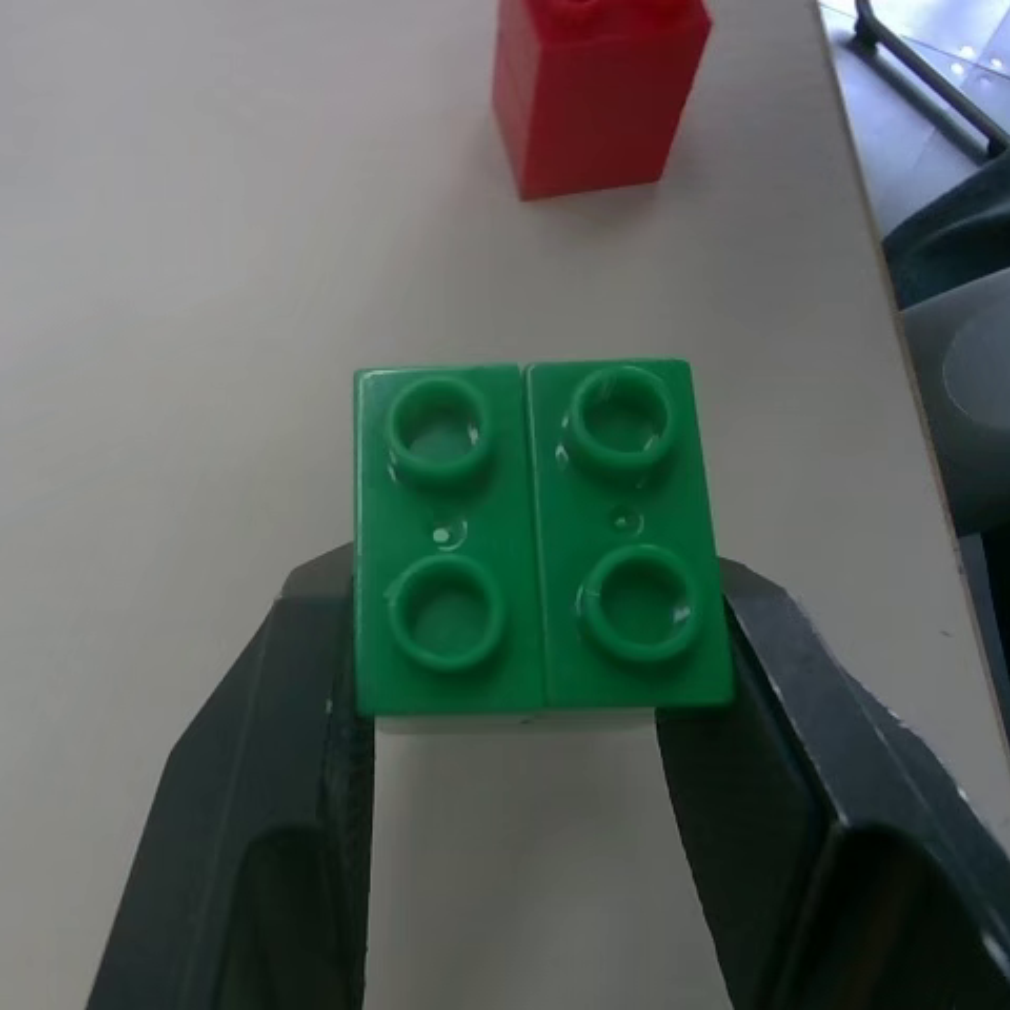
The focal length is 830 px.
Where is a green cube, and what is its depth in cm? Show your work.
Pixel: (447, 567)
Opposite edges: (440, 368), (450, 715)
Span in pixels = √((450 − 440)² + (715 − 368)²) = 347 px
Actual span ≈ 3.3 cm
Distance from the camera = focal length × actual span ÷ span in pixels = 830 × 3.3 ÷ 347 = 7.9 cm
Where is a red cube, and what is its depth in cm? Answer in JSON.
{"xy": [592, 85], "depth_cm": 14.5}
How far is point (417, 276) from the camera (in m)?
0.162
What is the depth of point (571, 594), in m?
0.075
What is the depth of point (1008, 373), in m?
0.307
